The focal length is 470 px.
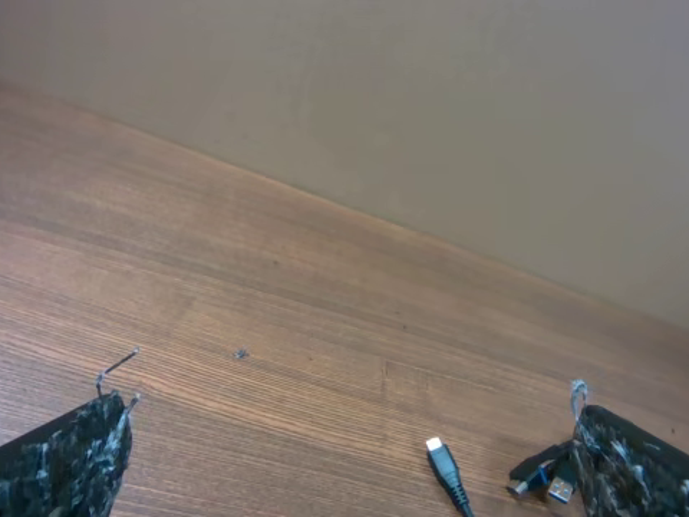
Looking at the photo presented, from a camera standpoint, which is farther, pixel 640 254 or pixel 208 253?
pixel 640 254

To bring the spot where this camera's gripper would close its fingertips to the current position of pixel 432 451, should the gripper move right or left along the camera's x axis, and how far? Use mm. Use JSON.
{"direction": "right", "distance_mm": 58}

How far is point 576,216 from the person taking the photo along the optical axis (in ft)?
2.027

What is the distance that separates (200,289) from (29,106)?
0.349m

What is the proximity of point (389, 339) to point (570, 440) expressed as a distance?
0.165m

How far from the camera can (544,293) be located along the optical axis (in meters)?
0.616

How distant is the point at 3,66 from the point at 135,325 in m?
0.461

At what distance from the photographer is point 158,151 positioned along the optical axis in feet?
1.842

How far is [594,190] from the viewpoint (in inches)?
23.56

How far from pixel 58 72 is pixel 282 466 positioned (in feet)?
1.821

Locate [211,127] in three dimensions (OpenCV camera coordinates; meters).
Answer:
(-0.168, -0.166, 0.593)

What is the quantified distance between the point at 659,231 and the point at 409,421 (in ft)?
1.642

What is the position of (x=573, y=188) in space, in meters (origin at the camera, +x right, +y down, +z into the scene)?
(0.301, -0.091, 0.600)

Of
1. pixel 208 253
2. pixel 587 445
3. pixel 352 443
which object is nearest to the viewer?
pixel 587 445

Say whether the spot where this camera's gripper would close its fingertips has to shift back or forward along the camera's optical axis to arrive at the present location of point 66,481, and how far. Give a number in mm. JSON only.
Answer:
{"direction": "back", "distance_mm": 18}

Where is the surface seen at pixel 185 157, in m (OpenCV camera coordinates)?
(-0.193, -0.123, 0.572)

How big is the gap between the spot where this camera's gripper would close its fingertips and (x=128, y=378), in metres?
0.238

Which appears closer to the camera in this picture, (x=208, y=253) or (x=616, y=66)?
(x=208, y=253)

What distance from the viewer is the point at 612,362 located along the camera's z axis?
523 millimetres

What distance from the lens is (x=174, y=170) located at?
538 mm

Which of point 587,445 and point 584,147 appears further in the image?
point 584,147

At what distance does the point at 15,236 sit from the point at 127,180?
0.471 ft

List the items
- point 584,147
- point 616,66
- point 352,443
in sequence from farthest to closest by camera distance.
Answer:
point 584,147
point 616,66
point 352,443

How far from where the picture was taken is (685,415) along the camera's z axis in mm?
486

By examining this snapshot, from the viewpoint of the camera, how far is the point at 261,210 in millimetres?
530

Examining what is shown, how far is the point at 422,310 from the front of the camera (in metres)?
0.474

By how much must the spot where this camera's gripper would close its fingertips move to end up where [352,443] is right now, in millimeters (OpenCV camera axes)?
(3, 88, 211)
